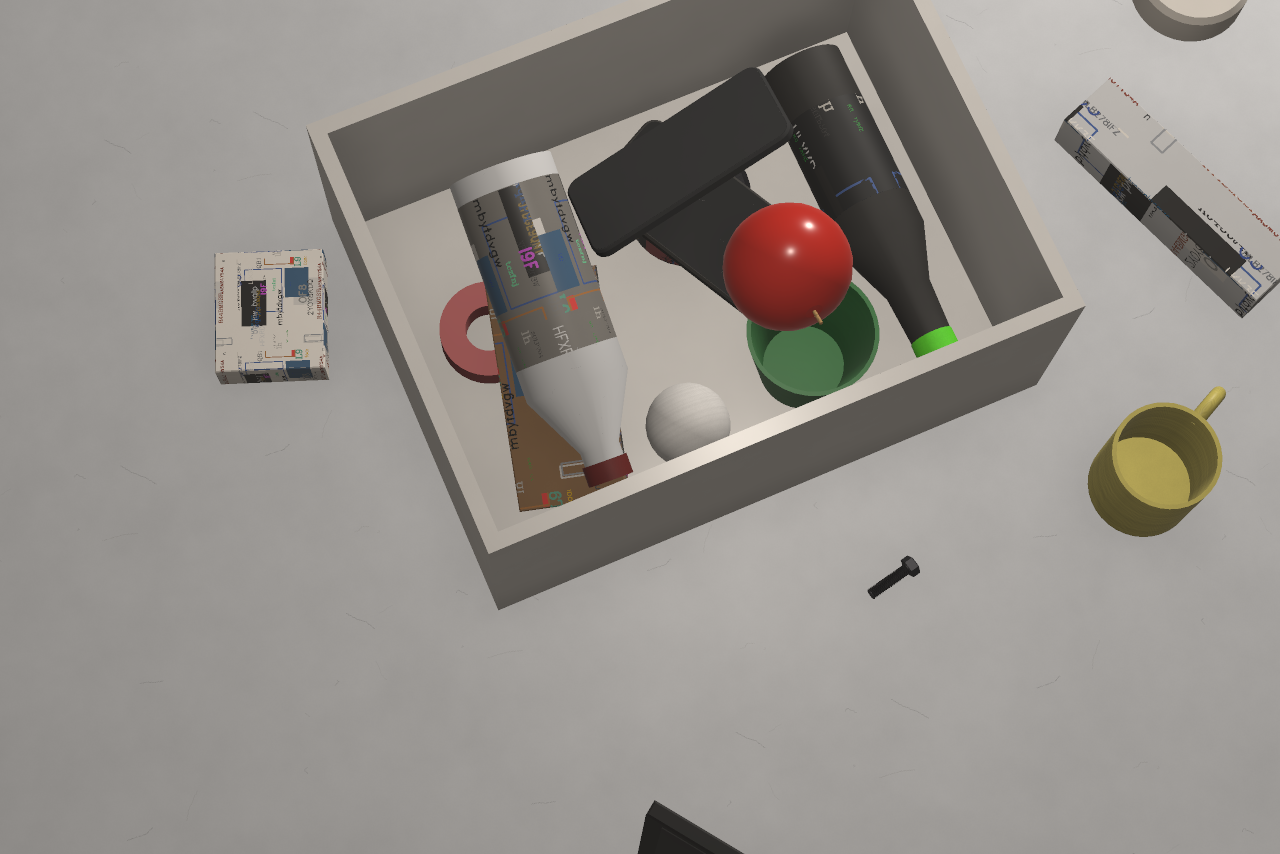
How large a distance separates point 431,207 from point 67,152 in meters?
0.259

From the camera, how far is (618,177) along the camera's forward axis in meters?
1.577

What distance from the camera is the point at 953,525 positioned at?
64.29 inches

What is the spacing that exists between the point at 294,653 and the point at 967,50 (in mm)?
637

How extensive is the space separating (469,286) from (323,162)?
0.569 ft

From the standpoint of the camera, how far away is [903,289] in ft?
5.341

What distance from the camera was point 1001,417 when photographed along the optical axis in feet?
5.428

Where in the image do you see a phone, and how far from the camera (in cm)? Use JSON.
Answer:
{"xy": [679, 161], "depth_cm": 155.8}

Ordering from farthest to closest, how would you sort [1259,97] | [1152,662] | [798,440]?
[1259,97], [1152,662], [798,440]

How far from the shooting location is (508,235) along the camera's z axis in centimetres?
150.1

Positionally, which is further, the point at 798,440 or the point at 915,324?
the point at 915,324

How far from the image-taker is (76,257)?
1.671 metres

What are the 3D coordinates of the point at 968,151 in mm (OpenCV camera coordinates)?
(213, -178, 1566)

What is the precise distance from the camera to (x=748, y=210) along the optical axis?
159.7 centimetres

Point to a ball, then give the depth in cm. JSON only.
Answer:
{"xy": [686, 420], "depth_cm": 158.7}

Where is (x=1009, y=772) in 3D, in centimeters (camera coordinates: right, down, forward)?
(24.3, 22.7, 158.8)

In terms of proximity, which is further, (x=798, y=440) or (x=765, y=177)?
(x=765, y=177)

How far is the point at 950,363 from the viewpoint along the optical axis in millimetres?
1490

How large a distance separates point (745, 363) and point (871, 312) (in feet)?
0.358
